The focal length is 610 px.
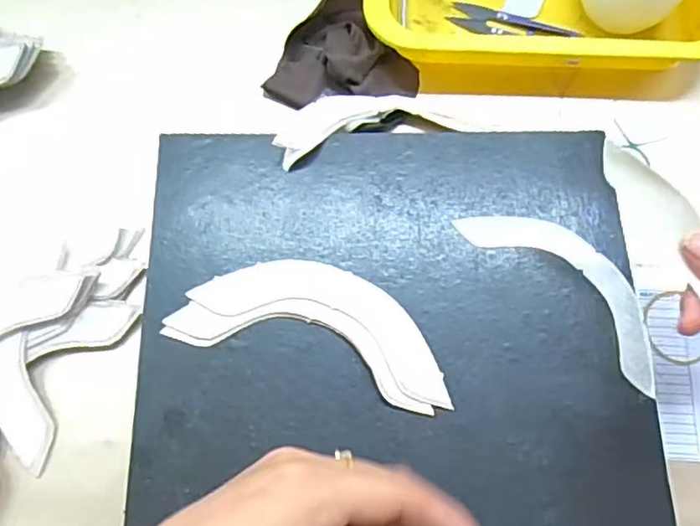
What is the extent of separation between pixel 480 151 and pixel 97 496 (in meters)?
0.32

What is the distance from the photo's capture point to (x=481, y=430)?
13.88 inches

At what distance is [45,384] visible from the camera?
0.38 metres

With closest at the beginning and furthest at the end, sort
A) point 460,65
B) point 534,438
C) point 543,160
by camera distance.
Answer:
point 534,438 → point 543,160 → point 460,65

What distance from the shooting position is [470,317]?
372mm

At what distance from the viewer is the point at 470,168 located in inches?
15.75

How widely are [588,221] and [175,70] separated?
30.9cm

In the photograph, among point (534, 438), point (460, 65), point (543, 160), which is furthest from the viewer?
point (460, 65)

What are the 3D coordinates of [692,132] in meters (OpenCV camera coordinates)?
(0.244, -0.093, 0.432)

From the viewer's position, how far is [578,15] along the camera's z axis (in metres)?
0.46

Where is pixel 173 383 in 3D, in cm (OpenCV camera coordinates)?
(-10.5, 7.1, 36.1)

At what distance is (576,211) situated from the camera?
38.9 cm

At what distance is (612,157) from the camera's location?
1.060 feet

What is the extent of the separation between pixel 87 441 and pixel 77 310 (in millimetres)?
81

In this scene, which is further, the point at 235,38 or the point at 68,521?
the point at 235,38

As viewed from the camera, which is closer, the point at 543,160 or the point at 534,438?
the point at 534,438

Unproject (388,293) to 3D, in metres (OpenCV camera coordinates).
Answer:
(0.023, 0.019, 0.372)

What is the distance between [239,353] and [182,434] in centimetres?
5.6

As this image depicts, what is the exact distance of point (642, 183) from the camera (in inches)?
12.71

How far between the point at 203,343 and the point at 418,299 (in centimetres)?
13.3

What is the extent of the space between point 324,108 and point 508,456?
9.80 inches

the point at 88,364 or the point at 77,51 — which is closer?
the point at 88,364

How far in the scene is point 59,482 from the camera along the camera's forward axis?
366mm
